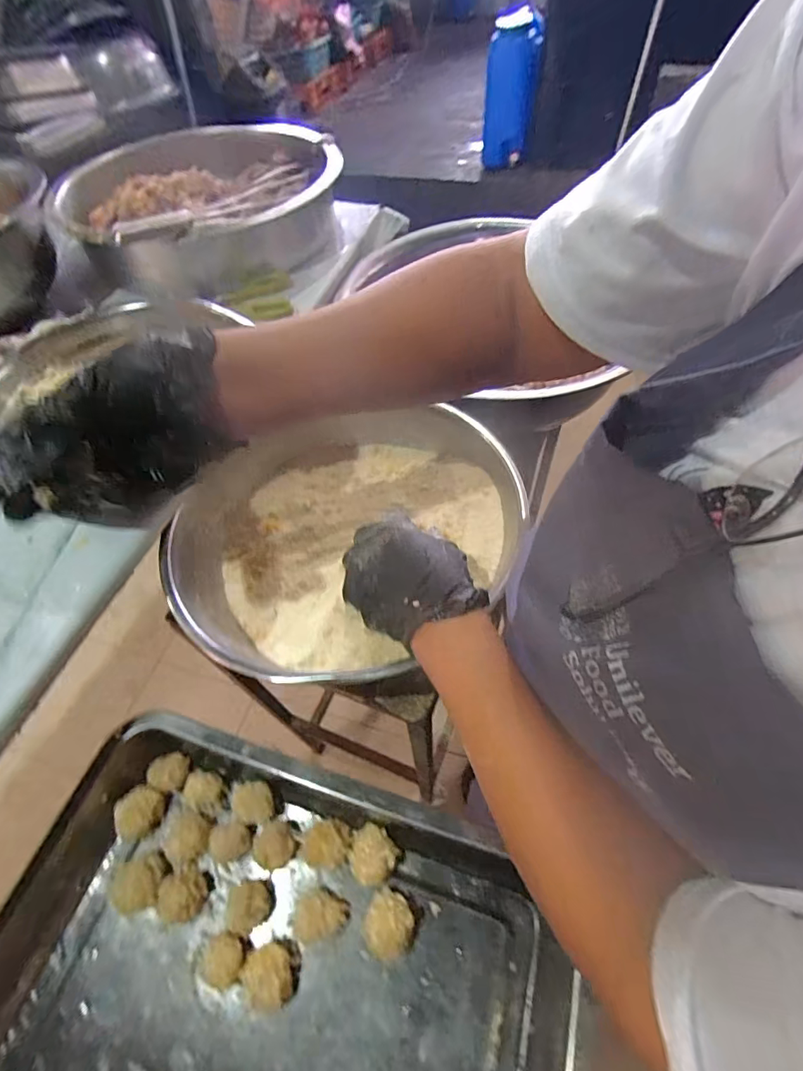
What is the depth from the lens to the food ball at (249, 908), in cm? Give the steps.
Opposite edges: (246, 879), (246, 936)
Actual size parallel to the image plane ≈ 4.2 cm
Apparent size = 936 - 879 = 57 px
Focal length ≈ 460 px
Distance from the camera = focal length * actual size / apparent size = 460 * 4.2 / 57 = 33.9 cm
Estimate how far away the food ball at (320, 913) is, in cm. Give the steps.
Opposite edges: (315, 887), (315, 943)
Actual size parallel to the image plane ≈ 4.1 cm
Apparent size = 943 - 887 = 56 px
Distance from the camera = focal length * actual size / apparent size = 460 * 4.1 / 56 = 33.7 cm
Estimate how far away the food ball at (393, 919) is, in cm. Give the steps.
Opposite edges: (387, 886), (387, 962)
Actual size parallel to the image plane ≈ 5.3 cm
Apparent size = 962 - 886 = 76 px
Distance from the camera = focal length * actual size / apparent size = 460 * 5.3 / 76 = 32.1 cm
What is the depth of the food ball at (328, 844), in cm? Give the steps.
Opposite edges: (299, 844), (350, 843)
Actual size parallel to the image plane ≈ 3.9 cm
Apparent size = sqrt((350 - 299)^2 + (844 - 843)^2) = 51 px
Distance from the camera = focal length * actual size / apparent size = 460 * 3.9 / 51 = 35.2 cm
